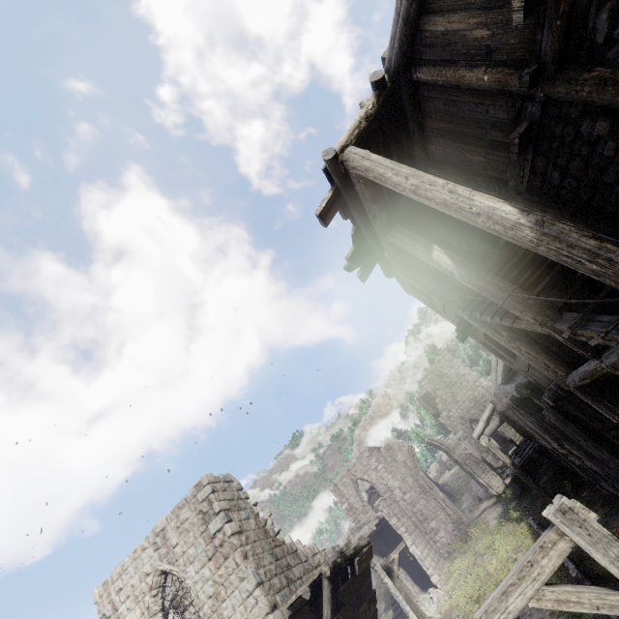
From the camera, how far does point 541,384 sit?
8.73m

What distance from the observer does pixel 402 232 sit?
24.3ft

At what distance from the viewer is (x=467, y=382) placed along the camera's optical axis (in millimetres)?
30953

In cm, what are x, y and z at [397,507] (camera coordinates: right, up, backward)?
(795, -1795, -2809)

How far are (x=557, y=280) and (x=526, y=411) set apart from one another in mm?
5658

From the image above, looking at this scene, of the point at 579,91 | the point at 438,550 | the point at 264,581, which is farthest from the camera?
the point at 438,550

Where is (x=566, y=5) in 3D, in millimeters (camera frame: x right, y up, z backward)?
(2993, 3545, -3607)

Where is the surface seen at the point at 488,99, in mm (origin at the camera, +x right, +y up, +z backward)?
(3111, 3648, -5367)

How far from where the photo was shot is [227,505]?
11.6m

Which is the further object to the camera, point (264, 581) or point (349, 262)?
point (264, 581)

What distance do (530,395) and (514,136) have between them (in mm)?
7761

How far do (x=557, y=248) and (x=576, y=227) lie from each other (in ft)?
1.00

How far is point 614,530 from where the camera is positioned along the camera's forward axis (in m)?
11.8

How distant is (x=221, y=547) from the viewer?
10.6m

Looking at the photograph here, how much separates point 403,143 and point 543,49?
13.3ft

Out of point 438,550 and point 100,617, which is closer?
point 100,617

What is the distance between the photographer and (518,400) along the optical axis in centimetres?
1116

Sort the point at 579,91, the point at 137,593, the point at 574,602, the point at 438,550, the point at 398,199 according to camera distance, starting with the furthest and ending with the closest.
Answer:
the point at 438,550 > the point at 137,593 > the point at 398,199 > the point at 579,91 > the point at 574,602

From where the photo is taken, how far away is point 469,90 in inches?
217

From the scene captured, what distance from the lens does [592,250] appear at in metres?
3.42

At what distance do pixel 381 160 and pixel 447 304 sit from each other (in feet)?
15.6

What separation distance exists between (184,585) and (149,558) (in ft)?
14.7

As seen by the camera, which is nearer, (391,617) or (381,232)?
(381,232)
